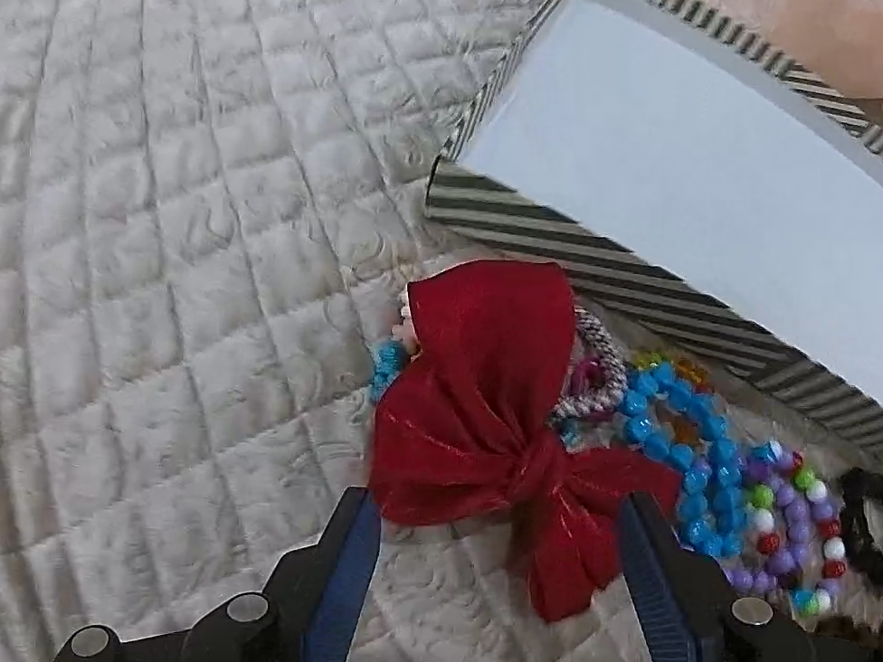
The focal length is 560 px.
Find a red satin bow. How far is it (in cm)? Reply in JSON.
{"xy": [465, 439], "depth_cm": 15.0}
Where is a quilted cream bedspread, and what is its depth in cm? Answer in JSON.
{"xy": [98, 243], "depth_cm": 16.9}
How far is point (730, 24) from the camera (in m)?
0.277
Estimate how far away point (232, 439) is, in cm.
15.9
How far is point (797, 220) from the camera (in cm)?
26.8
